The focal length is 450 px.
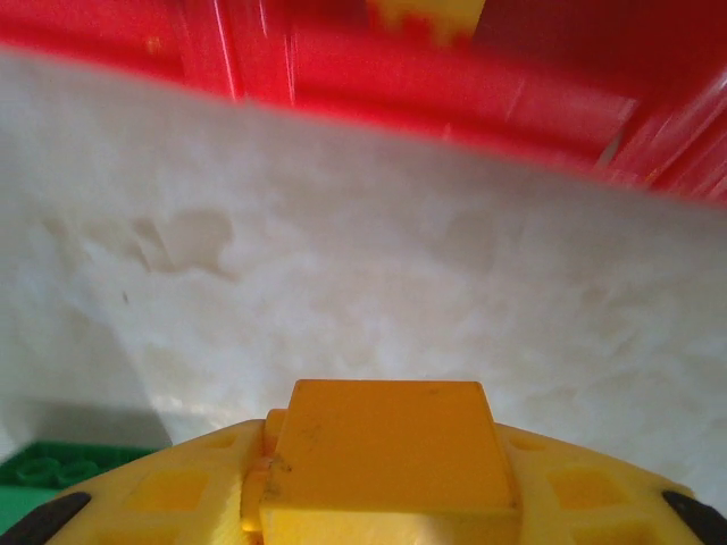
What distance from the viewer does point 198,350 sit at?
0.580 ft

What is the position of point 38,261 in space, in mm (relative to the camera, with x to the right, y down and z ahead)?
(-130, -6, 176)

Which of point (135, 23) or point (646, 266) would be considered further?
point (646, 266)

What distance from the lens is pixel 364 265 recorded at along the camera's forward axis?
167 mm

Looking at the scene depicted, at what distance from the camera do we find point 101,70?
162mm

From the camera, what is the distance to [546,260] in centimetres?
16.2

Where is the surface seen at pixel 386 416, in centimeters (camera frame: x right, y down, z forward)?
(0.4, 2.6, 8.3)

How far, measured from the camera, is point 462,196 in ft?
0.526

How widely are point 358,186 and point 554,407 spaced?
0.112 metres

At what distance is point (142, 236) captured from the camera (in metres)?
0.171

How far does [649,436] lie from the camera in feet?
0.555

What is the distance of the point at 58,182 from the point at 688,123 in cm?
20.6

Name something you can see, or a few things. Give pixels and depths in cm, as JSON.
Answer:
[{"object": "red tray", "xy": [456, 97], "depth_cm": 11.9}, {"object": "orange brick", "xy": [386, 454], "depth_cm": 7.5}]

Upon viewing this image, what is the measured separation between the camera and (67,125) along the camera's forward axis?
6.55 inches

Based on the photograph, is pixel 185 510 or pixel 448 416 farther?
pixel 448 416

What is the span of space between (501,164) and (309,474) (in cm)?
12.5

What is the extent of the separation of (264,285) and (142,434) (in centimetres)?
8.4

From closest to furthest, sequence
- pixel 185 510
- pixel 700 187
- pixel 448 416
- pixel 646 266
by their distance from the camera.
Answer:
pixel 185 510, pixel 448 416, pixel 700 187, pixel 646 266
